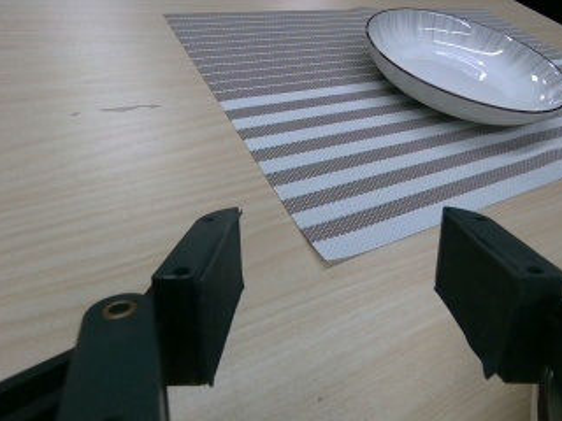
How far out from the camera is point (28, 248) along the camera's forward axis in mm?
180

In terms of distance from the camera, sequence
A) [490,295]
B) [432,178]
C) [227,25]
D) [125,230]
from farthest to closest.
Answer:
1. [227,25]
2. [432,178]
3. [125,230]
4. [490,295]

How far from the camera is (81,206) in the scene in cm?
20.0

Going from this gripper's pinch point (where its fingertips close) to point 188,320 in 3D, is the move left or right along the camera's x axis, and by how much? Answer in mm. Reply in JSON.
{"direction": "left", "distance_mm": 36}

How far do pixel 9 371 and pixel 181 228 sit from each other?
0.282 ft

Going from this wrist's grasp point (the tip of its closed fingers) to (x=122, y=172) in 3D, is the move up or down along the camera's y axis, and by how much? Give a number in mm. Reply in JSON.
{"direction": "up", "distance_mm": 28}

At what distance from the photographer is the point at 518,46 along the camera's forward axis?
0.357 meters

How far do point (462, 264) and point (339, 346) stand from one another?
0.304 feet

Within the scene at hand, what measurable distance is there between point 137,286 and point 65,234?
1.83 inches

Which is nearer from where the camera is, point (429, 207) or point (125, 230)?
point (125, 230)

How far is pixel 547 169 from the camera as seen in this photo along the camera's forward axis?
27.6 cm

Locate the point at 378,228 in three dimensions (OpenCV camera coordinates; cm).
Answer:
(5.6, 1.1, 21.4)

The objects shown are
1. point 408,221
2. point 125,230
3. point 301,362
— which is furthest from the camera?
point 408,221

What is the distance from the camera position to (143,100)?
26.7 centimetres

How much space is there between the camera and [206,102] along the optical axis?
0.276m

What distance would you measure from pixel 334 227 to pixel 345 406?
92 millimetres

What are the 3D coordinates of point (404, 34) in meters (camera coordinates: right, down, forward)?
(0.124, -0.177, 0.371)

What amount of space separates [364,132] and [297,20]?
19.6cm

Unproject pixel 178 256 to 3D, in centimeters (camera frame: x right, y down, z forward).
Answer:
(-2.0, 0.9, 7.9)

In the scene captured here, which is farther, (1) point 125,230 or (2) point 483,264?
(1) point 125,230

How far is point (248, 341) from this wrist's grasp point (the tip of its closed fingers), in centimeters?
7.6

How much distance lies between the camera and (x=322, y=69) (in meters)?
0.335

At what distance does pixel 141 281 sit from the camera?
6.89 inches

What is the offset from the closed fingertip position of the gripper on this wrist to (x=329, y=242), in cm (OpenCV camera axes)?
(0.7, 1.0, 9.0)

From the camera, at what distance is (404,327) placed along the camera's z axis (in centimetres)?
17.4

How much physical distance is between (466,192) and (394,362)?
0.137 metres
